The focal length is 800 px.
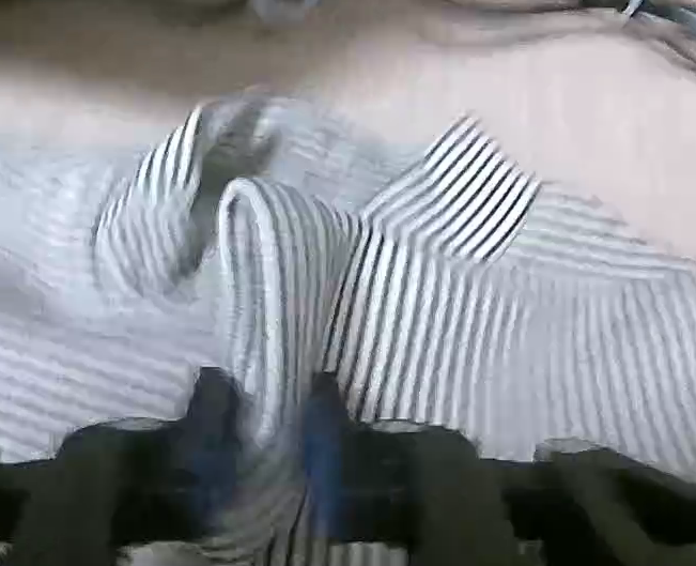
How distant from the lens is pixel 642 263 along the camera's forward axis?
0.594 ft

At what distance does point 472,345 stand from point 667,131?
0.177 metres

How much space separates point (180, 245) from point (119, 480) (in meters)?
0.088

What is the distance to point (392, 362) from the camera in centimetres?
15.3

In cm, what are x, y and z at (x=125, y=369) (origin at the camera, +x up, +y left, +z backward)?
(-1.7, 4.1, -14.6)

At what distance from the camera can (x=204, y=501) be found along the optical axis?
0.296 feet

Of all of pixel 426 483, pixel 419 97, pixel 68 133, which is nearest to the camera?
pixel 426 483

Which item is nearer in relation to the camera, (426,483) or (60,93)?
(426,483)

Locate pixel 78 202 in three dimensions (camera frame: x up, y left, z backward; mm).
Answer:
(18, 61, -175)

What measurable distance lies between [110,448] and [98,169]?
4.40 inches

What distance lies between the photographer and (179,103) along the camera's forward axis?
0.263 m

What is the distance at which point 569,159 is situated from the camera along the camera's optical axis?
266mm

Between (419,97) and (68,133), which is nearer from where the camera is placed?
(68,133)

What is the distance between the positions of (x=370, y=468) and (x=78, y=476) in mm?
34

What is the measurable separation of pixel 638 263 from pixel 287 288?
87 mm

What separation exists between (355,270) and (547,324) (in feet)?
0.138

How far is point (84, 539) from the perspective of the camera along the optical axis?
0.068 meters

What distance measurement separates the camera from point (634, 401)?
5.94 inches

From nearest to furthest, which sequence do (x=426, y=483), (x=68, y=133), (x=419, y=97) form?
(x=426, y=483), (x=68, y=133), (x=419, y=97)

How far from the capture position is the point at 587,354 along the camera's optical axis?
0.522ft

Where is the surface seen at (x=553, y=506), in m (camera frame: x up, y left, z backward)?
(-0.025, -0.024, -0.087)

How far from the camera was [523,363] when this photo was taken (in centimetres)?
15.8

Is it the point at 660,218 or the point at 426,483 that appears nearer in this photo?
the point at 426,483
